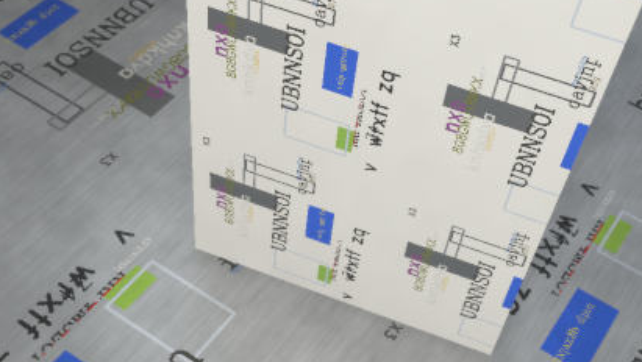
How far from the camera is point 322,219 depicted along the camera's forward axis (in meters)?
0.582

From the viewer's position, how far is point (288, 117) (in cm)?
53.0

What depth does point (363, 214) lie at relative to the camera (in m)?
0.565

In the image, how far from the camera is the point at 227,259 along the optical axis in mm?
652

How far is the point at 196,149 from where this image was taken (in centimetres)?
57.9

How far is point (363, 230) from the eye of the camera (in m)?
0.575

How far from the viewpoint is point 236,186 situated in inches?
23.23

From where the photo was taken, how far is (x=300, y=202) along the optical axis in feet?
1.897
